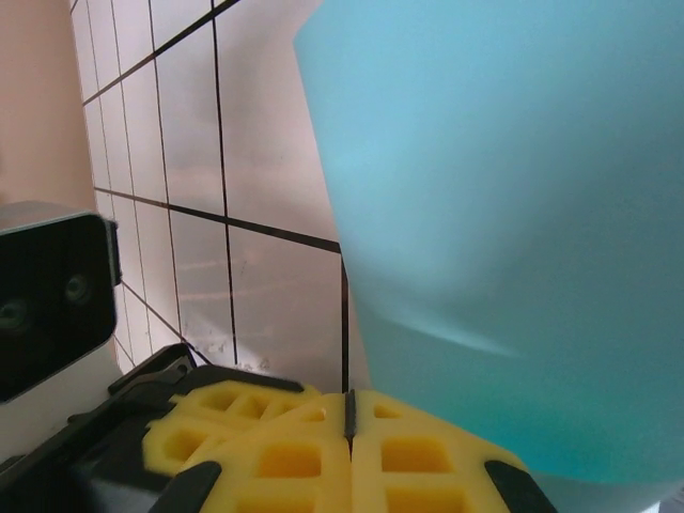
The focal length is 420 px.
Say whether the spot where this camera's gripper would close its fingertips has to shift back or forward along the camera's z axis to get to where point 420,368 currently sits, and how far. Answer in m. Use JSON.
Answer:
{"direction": "forward", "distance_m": 0.035}

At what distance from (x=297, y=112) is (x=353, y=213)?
4.8cm

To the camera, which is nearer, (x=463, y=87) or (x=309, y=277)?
(x=463, y=87)

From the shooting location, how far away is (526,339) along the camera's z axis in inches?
3.91

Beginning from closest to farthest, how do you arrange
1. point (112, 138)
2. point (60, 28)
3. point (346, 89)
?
point (346, 89) < point (112, 138) < point (60, 28)

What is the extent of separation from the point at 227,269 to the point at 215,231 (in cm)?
2.4

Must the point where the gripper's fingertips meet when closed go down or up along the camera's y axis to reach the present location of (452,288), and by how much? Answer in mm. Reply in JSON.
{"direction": "up", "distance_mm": 27}

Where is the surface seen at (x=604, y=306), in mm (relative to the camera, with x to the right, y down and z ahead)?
(53, 9, 85)

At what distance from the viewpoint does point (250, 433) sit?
0.238ft

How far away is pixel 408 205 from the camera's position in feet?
0.400

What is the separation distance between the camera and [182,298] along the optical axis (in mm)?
307

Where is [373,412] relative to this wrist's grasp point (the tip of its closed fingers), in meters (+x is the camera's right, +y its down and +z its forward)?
(0.004, -0.006, -0.013)

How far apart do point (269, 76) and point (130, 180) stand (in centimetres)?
26.0

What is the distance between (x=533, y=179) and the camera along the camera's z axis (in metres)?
0.092

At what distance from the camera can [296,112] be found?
0.159m

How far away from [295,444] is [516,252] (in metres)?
0.065

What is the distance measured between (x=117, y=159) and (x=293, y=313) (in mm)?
326

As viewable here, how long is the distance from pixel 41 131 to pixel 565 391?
24.77 inches

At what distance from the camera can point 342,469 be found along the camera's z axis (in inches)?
2.44

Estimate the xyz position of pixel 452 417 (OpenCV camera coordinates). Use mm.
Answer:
(32, 45, 121)

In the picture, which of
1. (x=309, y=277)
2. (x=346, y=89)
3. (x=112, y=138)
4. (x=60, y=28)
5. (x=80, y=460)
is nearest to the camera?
(x=80, y=460)

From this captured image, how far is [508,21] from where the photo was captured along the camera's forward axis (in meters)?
0.091

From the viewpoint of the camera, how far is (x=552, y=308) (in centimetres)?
9.3

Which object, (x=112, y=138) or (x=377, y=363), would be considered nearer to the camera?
(x=377, y=363)

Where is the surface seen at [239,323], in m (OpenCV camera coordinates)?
(-0.056, 0.034, 0.231)

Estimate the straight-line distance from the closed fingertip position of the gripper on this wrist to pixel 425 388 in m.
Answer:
0.042

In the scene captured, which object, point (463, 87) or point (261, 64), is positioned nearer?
point (463, 87)
